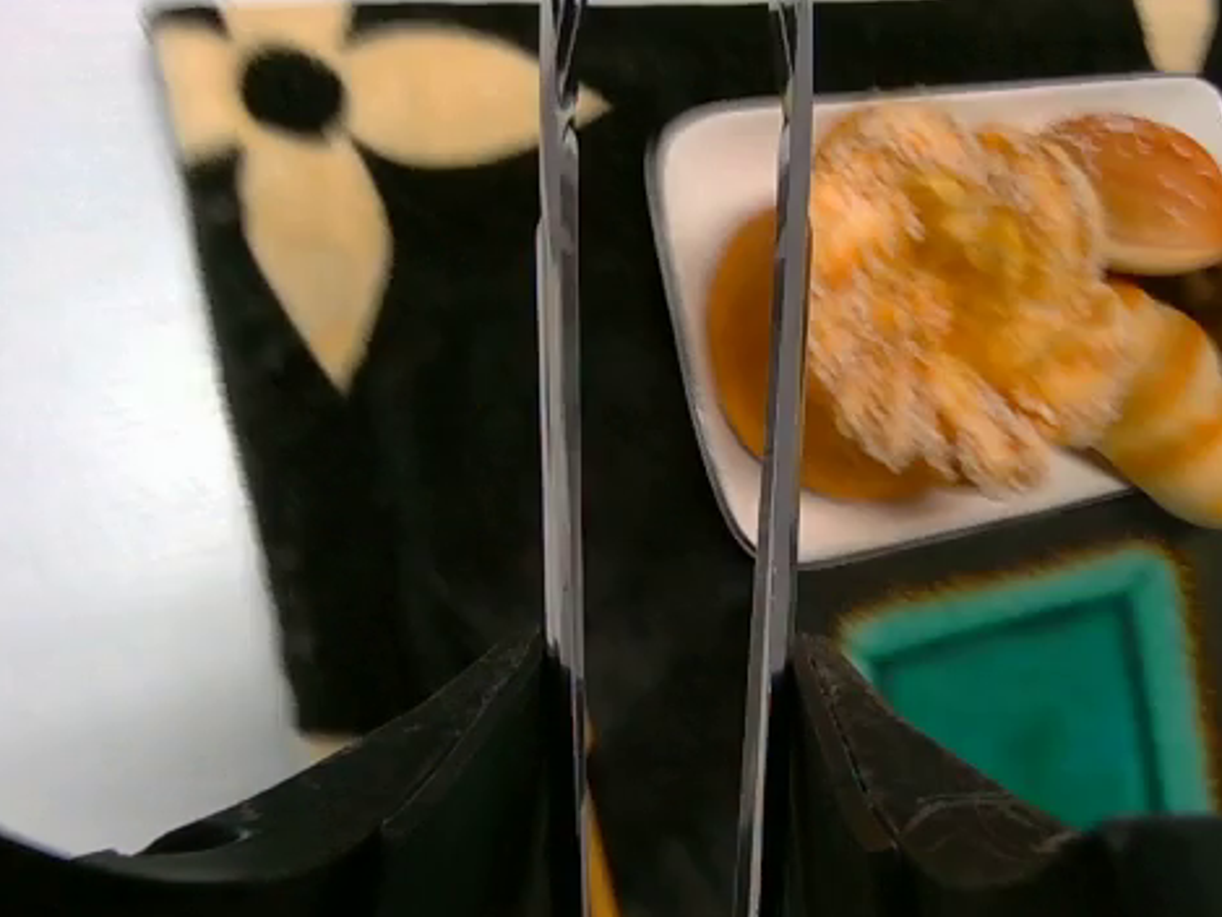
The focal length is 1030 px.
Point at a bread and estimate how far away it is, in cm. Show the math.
Location: (1163, 191)
Opposite edges: (1115, 115), (1191, 269)
Span in the image = sqrt((1191 - 1115)^2 + (269 - 115)^2) = 172 px
Physical span: about 5.9 cm
Distance = focal length * physical span / span in the image = 1030 * 5.9 / 172 = 35.3 cm
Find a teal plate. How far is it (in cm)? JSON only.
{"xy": [1053, 678], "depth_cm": 40.2}
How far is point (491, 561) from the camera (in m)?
0.33
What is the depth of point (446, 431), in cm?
32.3
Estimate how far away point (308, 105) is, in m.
0.30
